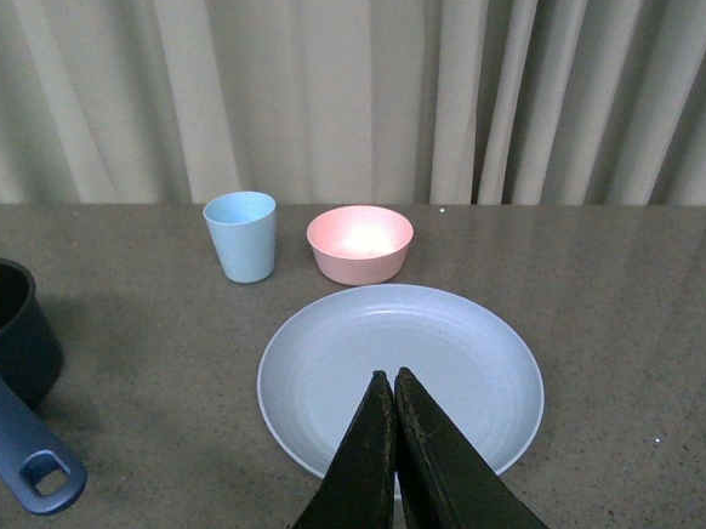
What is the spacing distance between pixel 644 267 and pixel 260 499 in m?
0.502

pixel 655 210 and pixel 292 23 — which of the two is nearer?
pixel 292 23

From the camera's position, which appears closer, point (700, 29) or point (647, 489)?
point (647, 489)

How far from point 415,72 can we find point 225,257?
341 mm

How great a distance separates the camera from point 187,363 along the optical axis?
440 mm

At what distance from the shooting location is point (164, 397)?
1.333 feet

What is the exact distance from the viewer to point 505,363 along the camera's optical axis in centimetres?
40.6

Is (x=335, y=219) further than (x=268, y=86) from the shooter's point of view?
No

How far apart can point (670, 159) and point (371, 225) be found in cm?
45.3

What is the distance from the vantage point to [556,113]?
24.58 inches

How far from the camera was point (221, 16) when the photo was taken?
58.6 cm

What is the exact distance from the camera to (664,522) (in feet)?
1.017

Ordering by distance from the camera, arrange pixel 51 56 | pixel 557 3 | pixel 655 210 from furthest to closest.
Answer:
pixel 655 210
pixel 51 56
pixel 557 3

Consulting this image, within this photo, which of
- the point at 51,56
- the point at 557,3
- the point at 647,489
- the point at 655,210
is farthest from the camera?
the point at 655,210

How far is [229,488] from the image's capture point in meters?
0.334

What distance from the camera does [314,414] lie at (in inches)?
15.03

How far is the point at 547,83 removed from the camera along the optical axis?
608 millimetres

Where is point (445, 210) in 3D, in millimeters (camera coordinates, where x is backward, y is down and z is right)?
(-702, -78, 134)

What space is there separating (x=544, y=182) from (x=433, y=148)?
0.169 m

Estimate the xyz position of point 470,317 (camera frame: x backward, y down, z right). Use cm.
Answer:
(-45.0, 4.9, 10.9)

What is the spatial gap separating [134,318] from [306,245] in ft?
0.726

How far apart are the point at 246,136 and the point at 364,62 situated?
19.3cm

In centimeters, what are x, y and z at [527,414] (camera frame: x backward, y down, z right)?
(-36.0, 11.3, 13.1)
